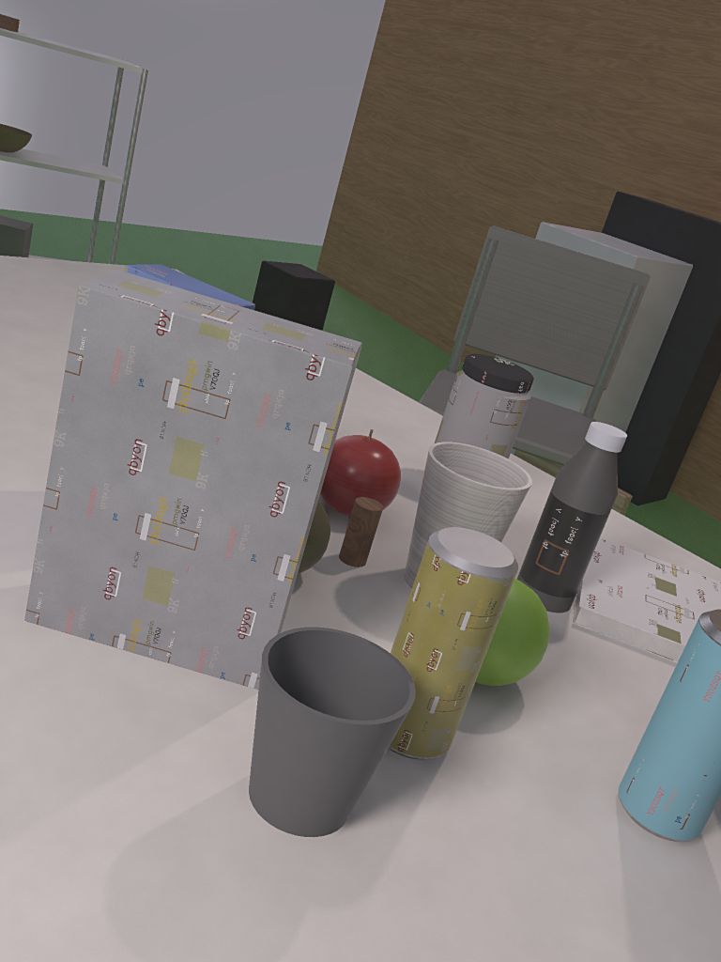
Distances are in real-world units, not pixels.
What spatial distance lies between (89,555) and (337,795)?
20.8cm

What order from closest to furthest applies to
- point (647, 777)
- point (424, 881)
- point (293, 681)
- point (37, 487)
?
point (424, 881) < point (293, 681) < point (647, 777) < point (37, 487)

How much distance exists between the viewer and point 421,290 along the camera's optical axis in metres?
4.954

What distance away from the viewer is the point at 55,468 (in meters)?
0.544

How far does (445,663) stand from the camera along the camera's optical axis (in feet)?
1.753

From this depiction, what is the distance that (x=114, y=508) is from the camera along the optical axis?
549 mm

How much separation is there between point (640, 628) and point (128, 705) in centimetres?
42.7

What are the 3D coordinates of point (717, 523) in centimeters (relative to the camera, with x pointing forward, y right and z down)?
(347.3, 130.9, 15.7)

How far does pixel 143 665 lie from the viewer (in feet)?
1.889

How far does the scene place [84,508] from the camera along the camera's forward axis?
55.1cm

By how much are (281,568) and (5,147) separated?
1838 millimetres

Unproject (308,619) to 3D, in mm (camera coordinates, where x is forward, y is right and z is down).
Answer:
(676, -37, 99)

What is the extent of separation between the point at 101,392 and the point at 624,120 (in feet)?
12.596

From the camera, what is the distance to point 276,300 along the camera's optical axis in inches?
137.93

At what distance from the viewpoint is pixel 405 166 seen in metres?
5.072

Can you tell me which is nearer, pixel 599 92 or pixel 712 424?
pixel 712 424

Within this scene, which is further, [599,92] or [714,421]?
[599,92]
